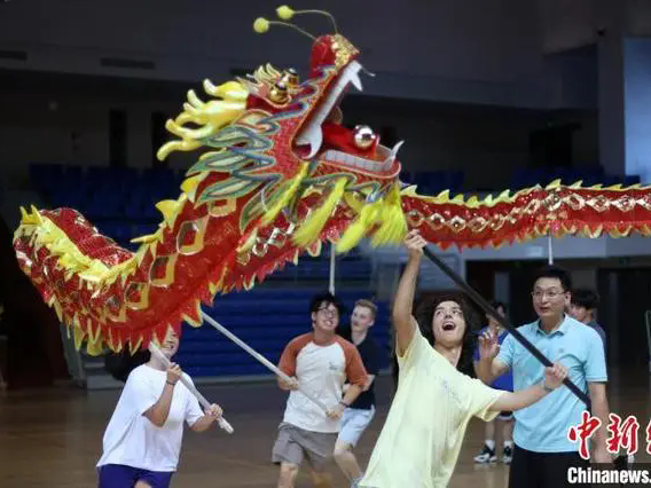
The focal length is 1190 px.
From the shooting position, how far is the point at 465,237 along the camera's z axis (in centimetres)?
796

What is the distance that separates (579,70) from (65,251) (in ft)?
84.2

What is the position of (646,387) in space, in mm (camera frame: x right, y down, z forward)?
(5839, 2612, 21659)

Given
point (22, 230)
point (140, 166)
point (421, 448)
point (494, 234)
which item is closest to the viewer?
point (421, 448)

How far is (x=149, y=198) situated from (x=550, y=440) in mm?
20102

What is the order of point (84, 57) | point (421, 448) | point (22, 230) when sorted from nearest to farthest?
point (421, 448) < point (22, 230) < point (84, 57)

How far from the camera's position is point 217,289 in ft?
15.2

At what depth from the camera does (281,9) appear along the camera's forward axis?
4.31m

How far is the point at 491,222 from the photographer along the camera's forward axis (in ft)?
26.5

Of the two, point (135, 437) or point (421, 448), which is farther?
point (135, 437)

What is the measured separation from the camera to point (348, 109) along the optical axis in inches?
1187

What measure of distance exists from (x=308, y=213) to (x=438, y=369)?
106cm

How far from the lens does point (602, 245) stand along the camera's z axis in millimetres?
24754

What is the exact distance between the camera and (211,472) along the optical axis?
476 inches

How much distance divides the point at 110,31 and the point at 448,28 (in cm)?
840

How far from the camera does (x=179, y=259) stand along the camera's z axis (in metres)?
4.57

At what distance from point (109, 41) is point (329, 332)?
1624cm

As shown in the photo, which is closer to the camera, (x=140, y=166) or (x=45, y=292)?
(x=45, y=292)

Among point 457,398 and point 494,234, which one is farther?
point 494,234

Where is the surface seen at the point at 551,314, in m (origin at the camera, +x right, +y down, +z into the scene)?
(1.21, 0.38, 6.38)

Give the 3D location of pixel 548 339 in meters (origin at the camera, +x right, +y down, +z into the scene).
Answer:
(1.20, 0.51, 6.41)

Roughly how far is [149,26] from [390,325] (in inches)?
320

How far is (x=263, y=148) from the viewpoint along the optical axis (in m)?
4.20
